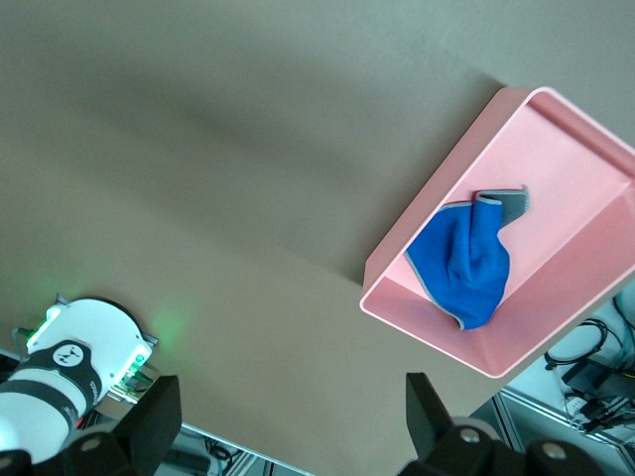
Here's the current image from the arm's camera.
the cloth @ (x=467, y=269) offset from gripper (L/R) (cm; count left as positive):
-21.8
the cloth distance to camera (cm):
52.6
